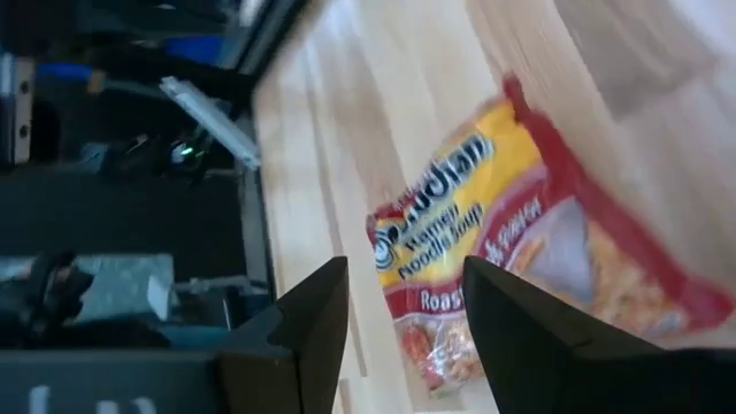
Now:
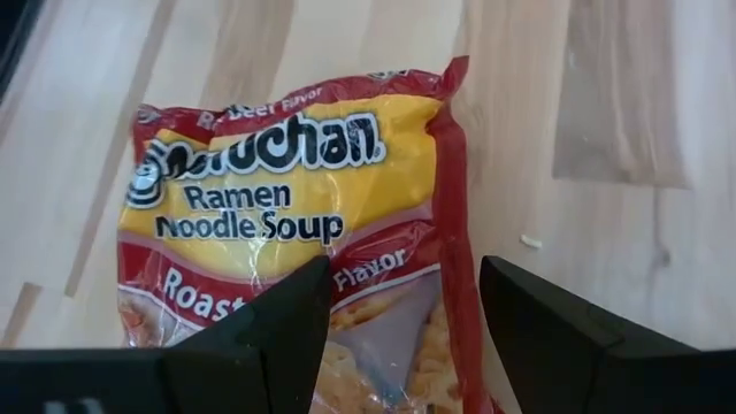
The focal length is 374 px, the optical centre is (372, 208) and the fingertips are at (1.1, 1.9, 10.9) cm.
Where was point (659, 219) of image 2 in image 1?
[723, 94]
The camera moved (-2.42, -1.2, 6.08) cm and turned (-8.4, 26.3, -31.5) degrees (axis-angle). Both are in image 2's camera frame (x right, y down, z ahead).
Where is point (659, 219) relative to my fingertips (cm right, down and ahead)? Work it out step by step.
In image 1: (723, 94)
Lens distortion: small
With the camera's turn undone = (723, 94) rotated by (8.4, -26.3, 31.5) degrees = (512, 188)
Shift in x = 512 − 659 = -147 px
Pixels from centre = 512 − 372 = 140 px
Depth = (focal length × move right − pixels from centre × move ahead) / shift = (374 × (-2.42) − 140 × 6.08) / (-147) = (-905.08 − 851.2) / (-147) = -1756.28 / (-147) = 11.9 cm
Right of the camera = (x − centre x) × depth / focal length = (659 − 372) × 11.9 / 374 = 9.1 cm
Down from the camera = (y − centre y) × depth / focal length = (219 − 208) × 11.9 / 374 = 0.4 cm
From the fingertips = (right, down, depth) − fingertips = (9.1, 0.4, 11.9) − (1.1, 1.9, 10.9) = (8.0, -1.5, 1.0) cm
Is that point where the fingertips would close? no
